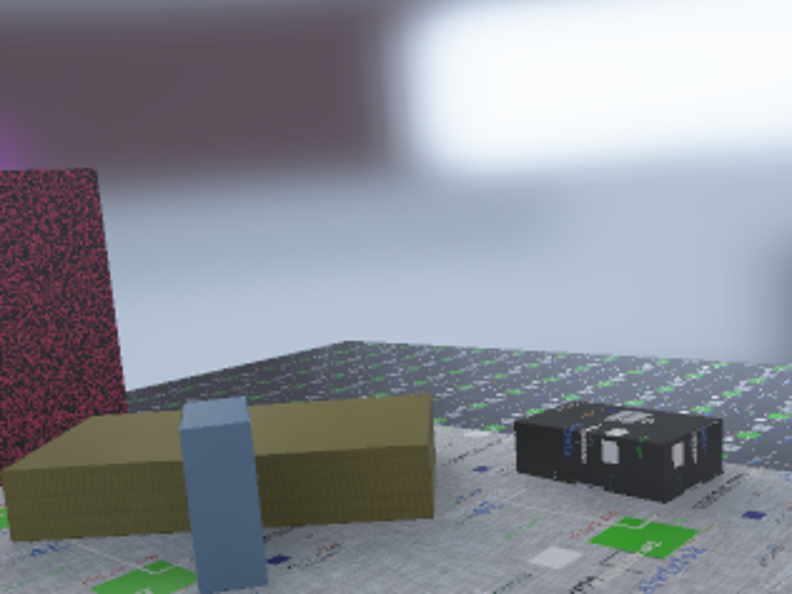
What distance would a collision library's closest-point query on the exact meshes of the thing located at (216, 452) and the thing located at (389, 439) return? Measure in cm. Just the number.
1.9
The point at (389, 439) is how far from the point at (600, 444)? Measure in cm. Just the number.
13.0
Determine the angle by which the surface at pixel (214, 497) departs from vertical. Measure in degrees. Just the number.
0
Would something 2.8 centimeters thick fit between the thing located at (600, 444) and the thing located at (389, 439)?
Yes
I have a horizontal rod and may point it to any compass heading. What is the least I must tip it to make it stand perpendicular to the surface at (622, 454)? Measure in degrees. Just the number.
0
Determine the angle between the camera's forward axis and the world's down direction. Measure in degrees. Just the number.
84
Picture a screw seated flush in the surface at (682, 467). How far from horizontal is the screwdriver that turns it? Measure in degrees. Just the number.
0
